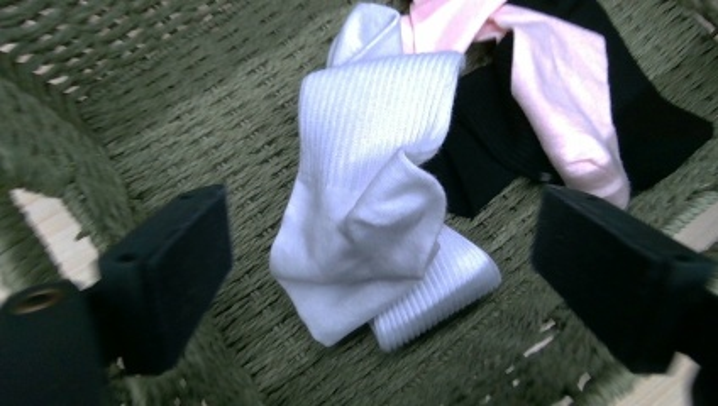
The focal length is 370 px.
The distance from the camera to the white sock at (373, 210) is 130 millimetres.
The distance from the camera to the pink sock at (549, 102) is 198 millimetres.
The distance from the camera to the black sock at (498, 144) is 217 millimetres.
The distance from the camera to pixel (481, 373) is 160 millimetres.
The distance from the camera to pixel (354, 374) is 205 millimetres.
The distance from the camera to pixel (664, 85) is 245 millimetres.
